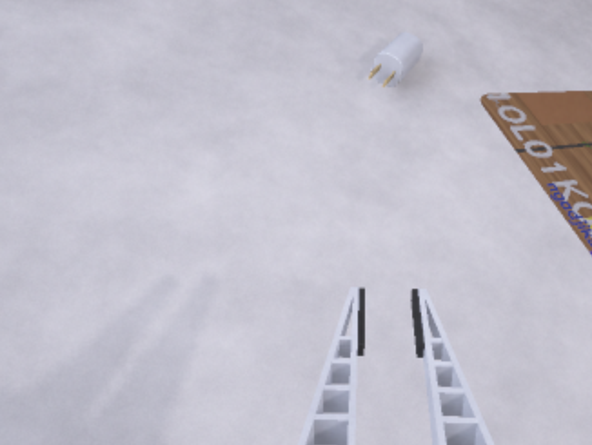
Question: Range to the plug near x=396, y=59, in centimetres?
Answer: 45.7 cm

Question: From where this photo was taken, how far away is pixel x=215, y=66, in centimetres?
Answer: 44.6 cm

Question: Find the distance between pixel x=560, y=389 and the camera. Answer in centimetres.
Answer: 33.3 cm

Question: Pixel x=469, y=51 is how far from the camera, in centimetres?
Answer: 54.3 cm

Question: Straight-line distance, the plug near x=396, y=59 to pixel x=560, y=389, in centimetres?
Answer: 26.1 cm

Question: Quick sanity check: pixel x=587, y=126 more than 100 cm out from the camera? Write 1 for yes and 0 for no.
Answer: 0

